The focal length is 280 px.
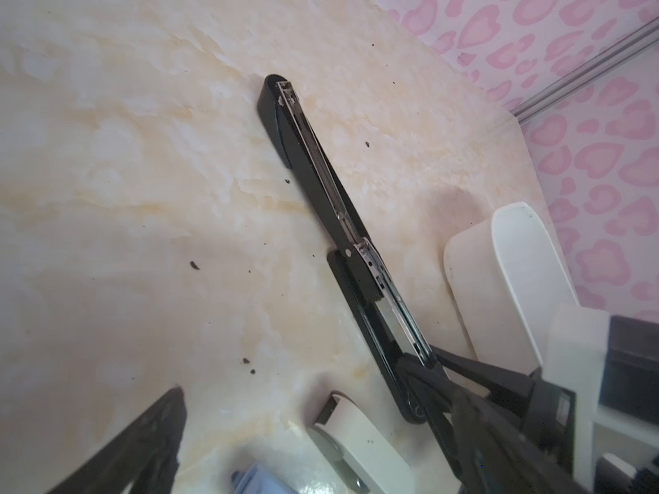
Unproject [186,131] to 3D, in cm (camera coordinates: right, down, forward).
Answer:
(-10.0, -7.6, 18.8)

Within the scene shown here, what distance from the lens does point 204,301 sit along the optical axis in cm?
16.4

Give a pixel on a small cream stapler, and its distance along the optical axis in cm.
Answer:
(358, 441), 16.3 cm

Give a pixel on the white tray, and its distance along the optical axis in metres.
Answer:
[531, 264], 0.381 metres

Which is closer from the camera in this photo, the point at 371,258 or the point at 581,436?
the point at 581,436

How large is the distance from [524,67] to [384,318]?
685 mm

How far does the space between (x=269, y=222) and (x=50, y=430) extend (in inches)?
5.91

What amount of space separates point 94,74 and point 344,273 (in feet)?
0.675

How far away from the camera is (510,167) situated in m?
0.569

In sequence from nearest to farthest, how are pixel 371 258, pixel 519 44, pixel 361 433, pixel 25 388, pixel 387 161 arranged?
pixel 25 388 < pixel 361 433 < pixel 371 258 < pixel 387 161 < pixel 519 44

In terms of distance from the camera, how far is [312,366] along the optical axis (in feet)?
0.638

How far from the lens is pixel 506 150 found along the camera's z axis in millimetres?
588

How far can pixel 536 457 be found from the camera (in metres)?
0.066

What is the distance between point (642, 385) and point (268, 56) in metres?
0.317

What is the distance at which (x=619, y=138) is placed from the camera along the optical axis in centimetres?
60.3

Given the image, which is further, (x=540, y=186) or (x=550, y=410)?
(x=540, y=186)

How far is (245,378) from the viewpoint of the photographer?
16.6 centimetres

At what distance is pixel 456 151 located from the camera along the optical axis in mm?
442

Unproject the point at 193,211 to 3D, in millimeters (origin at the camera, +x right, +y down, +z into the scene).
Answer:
(-89, -21, 175)
